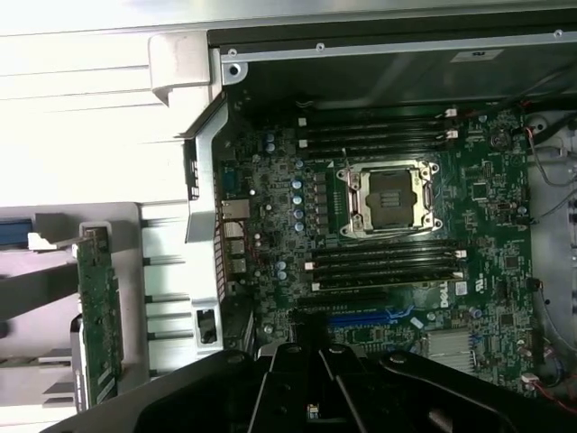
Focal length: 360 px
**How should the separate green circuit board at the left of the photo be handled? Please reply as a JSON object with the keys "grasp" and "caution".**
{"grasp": "Hold the board gently by its edges", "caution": "Avoid touching the components and contacts, and guard against static discharge"}

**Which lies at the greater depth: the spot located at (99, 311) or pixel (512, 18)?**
The spot located at (99, 311) is the more distant one.

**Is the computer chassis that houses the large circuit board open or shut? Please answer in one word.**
Open

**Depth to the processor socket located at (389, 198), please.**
Roughly 350 millimetres from the viewpoint.

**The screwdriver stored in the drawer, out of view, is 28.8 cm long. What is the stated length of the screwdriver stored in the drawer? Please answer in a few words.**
28.8 cm

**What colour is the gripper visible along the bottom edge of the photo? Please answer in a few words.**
Mostly black.

